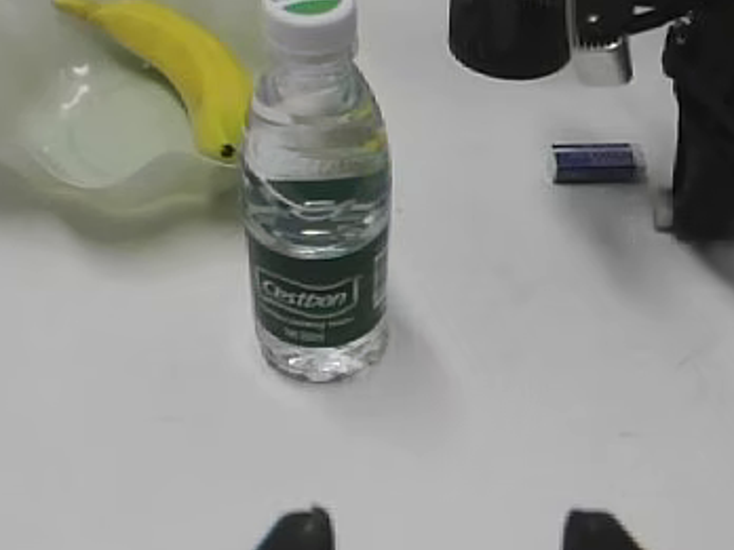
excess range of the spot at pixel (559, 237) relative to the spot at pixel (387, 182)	12 cm
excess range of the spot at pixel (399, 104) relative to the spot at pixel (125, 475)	17 cm
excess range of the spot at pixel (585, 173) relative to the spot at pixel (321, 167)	17 cm
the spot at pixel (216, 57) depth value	55 cm
